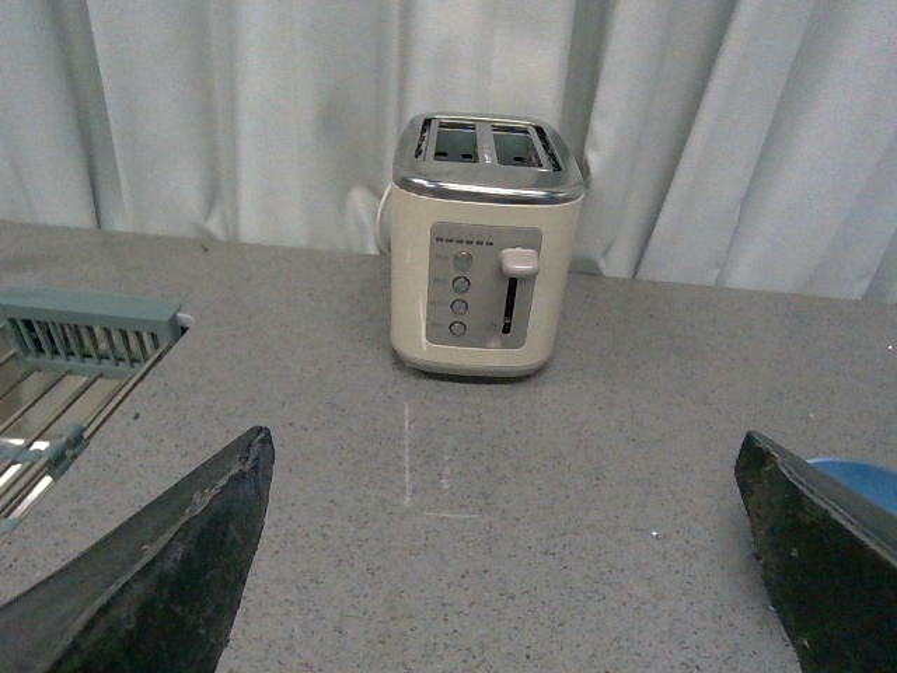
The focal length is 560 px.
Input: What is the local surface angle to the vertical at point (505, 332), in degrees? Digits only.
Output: 6
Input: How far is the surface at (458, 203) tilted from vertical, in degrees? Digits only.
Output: 12
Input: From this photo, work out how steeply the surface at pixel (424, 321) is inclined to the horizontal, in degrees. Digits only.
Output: 86
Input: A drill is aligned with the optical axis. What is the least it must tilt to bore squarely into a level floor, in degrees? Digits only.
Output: 58
